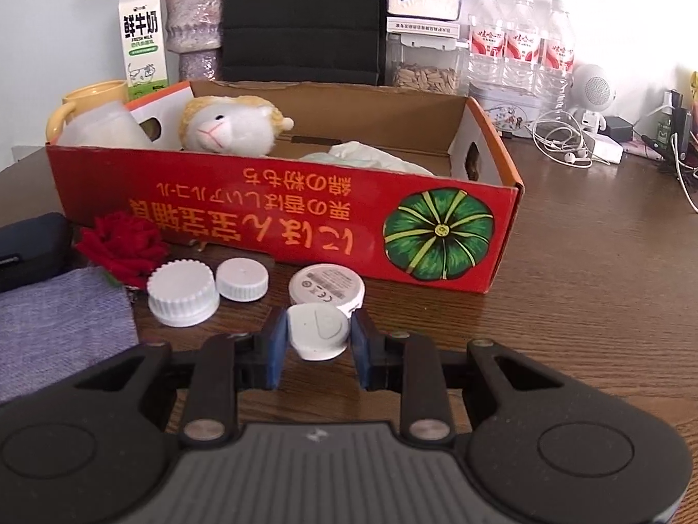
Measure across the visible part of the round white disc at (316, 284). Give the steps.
Actual size ≈ 4.1 cm
Opposite edges: (291, 278), (363, 296)
Size in the image = sqrt((363 - 291)^2 + (296 - 278)^2) = 74 px
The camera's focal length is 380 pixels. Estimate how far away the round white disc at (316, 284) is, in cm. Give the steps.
Distance from the camera = focal length * actual size / size in the image = 380 * 4.1 / 74 = 21.1 cm
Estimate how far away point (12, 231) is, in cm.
20.6
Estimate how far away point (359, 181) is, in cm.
19.0
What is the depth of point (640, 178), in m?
0.393
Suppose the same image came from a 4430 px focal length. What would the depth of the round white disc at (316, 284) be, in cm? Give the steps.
Distance from the camera = focal length * actual size / size in the image = 4430 * 4.1 / 74 = 245.4 cm
